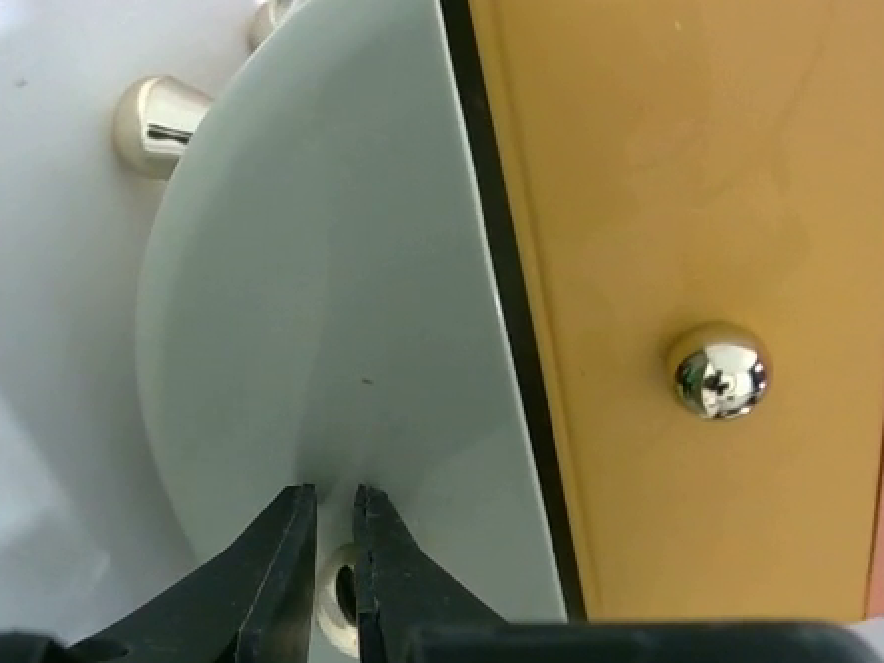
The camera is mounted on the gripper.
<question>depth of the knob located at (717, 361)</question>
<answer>Somewhere near 17.6 cm.</answer>
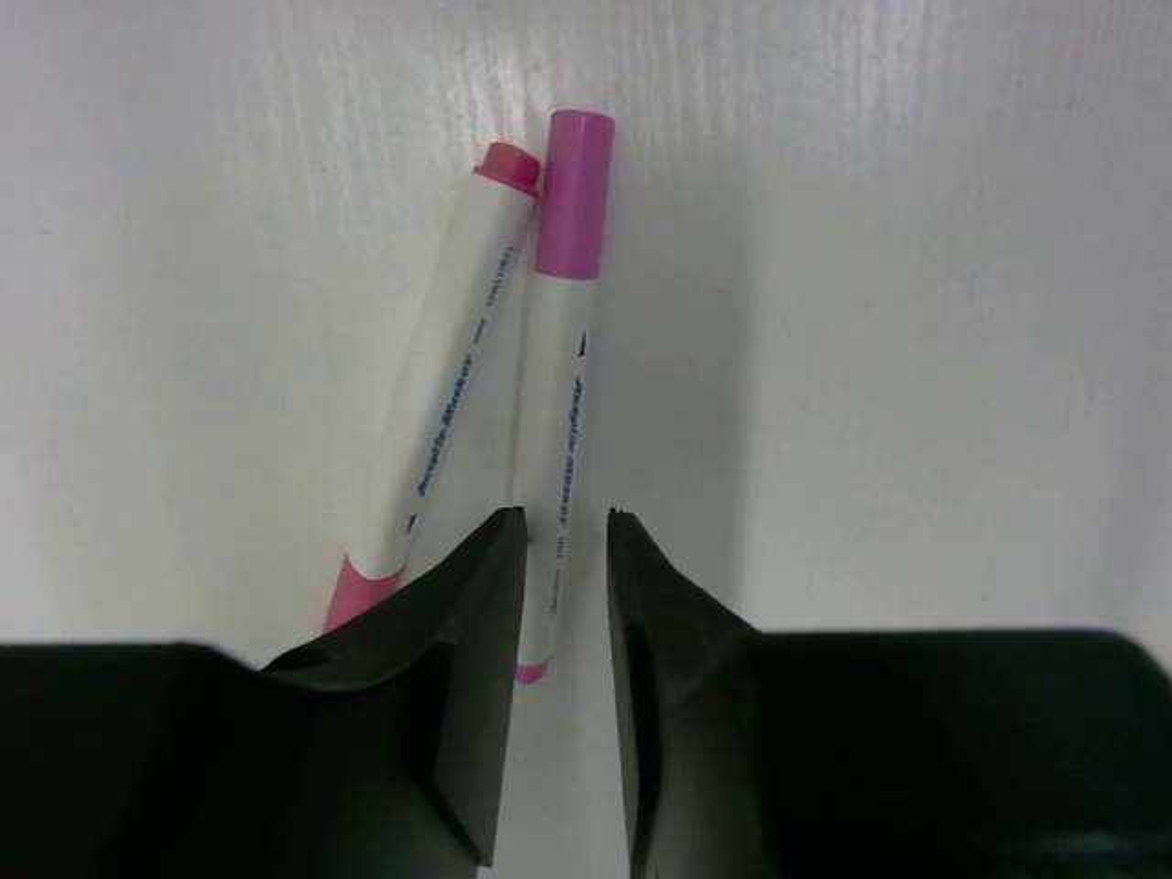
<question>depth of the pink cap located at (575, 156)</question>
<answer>Somewhere near 13.3 cm.</answer>
